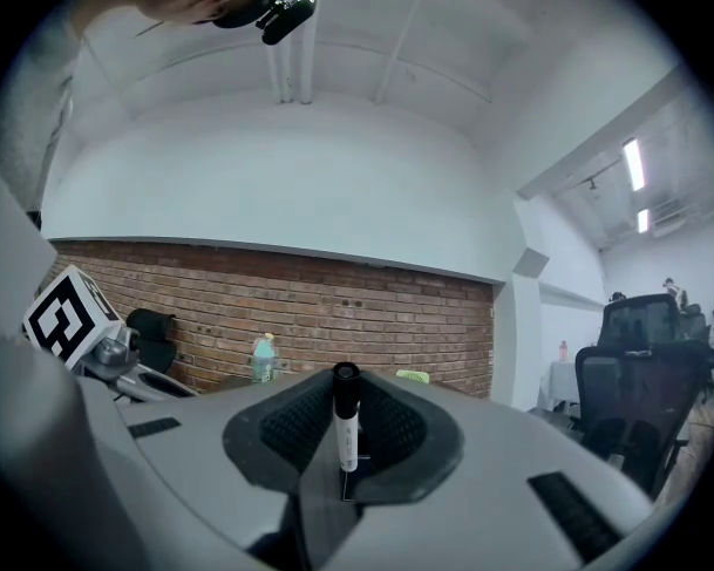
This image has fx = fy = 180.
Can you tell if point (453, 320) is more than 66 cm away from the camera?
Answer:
Yes
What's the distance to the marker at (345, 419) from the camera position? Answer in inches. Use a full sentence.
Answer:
From the lens, the marker at (345, 419) is about 4 in away.
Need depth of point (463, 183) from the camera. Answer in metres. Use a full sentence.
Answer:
In this image, the depth of point (463, 183) is roughly 1.19 m.
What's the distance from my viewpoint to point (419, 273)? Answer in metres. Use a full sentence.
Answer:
Looking through the camera, point (419, 273) is about 1.07 m away.
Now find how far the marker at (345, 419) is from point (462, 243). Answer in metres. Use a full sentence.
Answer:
In the real scene, point (462, 243) and the marker at (345, 419) are separated by 1.22 m, point to point.
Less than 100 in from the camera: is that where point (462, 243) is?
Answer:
Yes
